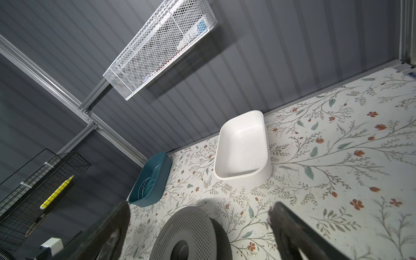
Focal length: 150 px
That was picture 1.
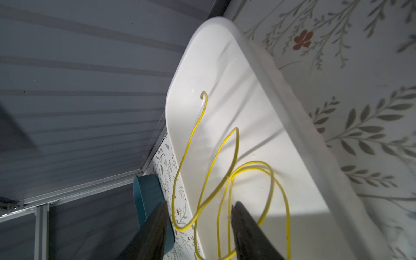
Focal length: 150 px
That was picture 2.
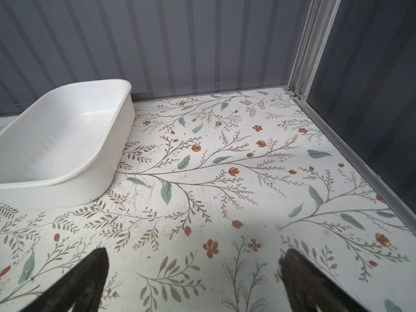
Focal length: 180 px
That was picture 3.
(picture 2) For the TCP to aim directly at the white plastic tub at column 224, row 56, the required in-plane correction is 31 millimetres right and 80 millimetres up.
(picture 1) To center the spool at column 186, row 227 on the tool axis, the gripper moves 31 millimetres left and 286 millimetres down.
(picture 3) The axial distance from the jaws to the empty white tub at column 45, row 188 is 97 millimetres.
